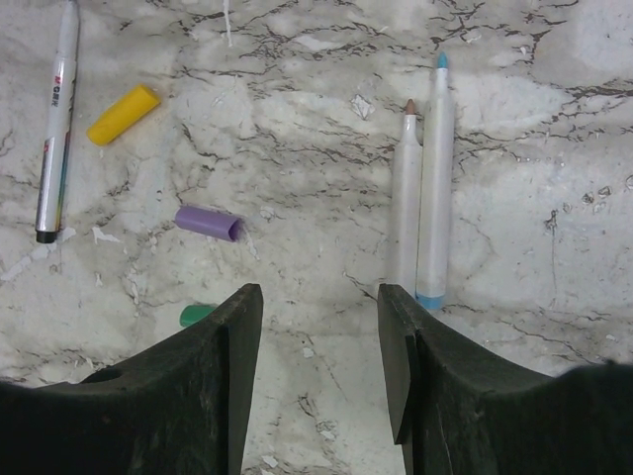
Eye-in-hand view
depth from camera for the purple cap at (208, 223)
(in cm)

21.4 cm

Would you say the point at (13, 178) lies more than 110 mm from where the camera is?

yes

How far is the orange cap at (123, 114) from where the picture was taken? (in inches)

8.7 in

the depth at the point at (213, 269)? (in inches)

8.9 in

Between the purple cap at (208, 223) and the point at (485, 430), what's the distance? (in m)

0.182 m

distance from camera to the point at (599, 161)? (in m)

0.174 m

